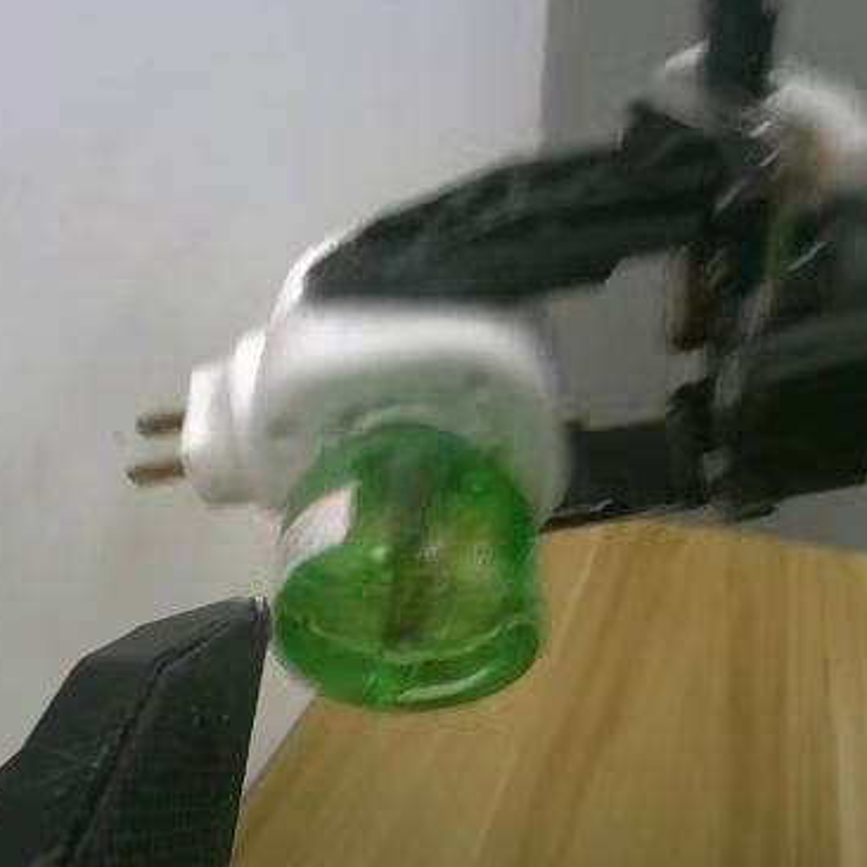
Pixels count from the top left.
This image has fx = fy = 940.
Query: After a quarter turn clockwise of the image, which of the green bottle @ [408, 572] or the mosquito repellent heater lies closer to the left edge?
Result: the green bottle
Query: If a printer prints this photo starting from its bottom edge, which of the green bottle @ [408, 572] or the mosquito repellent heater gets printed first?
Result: the green bottle
